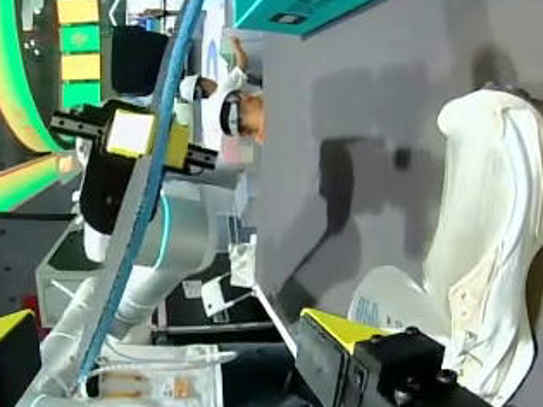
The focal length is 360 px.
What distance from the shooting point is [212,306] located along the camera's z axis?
2.15 meters

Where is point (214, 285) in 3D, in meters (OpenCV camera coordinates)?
(-0.357, 0.535, 2.334)

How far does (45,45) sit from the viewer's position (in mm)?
6201

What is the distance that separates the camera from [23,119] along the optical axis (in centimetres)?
614.7

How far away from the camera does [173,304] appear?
2213 mm

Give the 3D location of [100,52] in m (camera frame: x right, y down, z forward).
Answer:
(-3.444, -3.216, 6.607)

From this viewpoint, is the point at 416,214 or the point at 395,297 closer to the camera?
the point at 395,297

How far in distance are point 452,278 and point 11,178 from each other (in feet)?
27.07

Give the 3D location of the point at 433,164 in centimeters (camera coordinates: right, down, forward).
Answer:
(18.2, -3.9, 37.6)

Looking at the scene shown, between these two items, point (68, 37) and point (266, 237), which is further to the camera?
point (68, 37)

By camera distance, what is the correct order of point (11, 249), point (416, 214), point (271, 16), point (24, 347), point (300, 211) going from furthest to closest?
point (11, 249)
point (300, 211)
point (271, 16)
point (416, 214)
point (24, 347)

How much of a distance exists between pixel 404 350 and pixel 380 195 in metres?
0.42

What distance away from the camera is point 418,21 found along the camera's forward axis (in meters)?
0.37

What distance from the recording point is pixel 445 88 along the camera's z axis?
34.6 cm

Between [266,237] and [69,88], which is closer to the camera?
[266,237]

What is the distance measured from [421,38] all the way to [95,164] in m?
0.37

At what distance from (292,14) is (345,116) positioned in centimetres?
18.1

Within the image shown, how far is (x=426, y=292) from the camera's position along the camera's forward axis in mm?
249

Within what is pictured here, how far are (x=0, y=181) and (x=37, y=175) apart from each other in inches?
38.03

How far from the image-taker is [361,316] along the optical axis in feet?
0.78

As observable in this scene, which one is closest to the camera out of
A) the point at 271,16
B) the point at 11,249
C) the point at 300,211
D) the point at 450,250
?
the point at 450,250

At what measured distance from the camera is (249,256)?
2.06 metres

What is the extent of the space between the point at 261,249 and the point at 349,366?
3.024 ft
